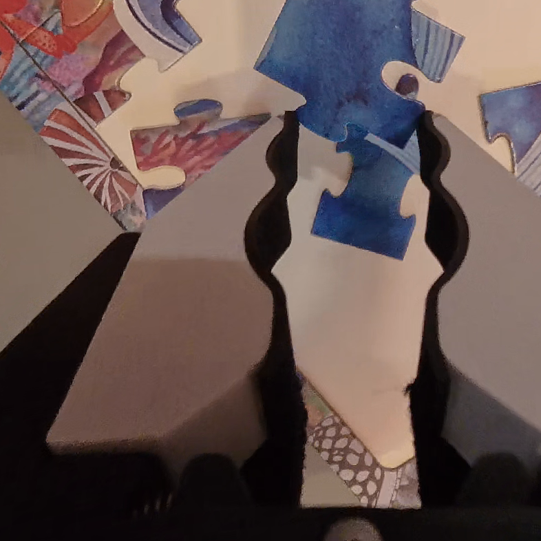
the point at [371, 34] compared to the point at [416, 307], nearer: The point at [371, 34]
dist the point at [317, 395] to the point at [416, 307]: 5.1 centimetres
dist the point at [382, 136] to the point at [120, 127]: 9.4 centimetres
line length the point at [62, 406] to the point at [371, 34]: 10.9 centimetres
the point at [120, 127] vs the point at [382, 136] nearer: The point at [382, 136]
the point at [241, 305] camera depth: 8.3 centimetres
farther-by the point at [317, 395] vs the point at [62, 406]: 14.5 centimetres
